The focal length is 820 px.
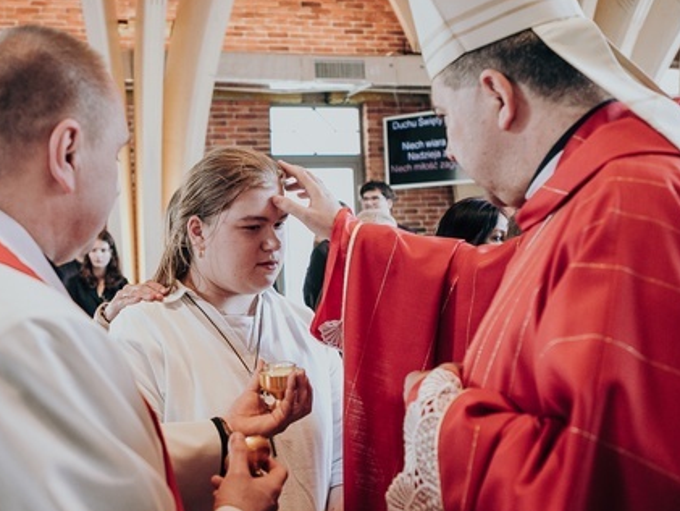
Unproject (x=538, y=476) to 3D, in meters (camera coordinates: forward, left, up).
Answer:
(1.17, -0.27, -0.31)

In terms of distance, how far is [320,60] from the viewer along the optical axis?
391 inches

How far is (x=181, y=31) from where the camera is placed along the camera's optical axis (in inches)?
333

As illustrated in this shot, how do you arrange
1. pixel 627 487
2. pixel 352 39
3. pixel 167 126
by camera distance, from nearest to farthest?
pixel 627 487, pixel 167 126, pixel 352 39

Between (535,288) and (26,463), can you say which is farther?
(535,288)

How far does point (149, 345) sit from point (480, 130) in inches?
35.8

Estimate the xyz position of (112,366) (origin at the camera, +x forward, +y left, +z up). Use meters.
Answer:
(1.06, 0.30, -0.15)

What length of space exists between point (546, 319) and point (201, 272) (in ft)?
3.57

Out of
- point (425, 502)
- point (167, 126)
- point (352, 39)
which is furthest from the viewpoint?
point (352, 39)

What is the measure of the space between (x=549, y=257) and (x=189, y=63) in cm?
738

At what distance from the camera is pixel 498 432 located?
1.25 m

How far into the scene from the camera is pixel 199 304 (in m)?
2.05

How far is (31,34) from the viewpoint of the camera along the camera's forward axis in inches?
48.4

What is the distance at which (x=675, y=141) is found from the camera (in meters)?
1.33

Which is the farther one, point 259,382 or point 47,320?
point 259,382

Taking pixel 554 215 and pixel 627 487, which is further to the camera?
pixel 554 215

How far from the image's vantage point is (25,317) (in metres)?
0.97

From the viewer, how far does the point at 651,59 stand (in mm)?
9367

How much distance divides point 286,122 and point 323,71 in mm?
944

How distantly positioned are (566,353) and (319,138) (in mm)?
9636

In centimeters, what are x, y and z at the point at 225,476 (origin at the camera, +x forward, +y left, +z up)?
(147, 21, -40)

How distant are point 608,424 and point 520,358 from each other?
0.72 feet

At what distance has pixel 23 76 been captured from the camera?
1.19 m
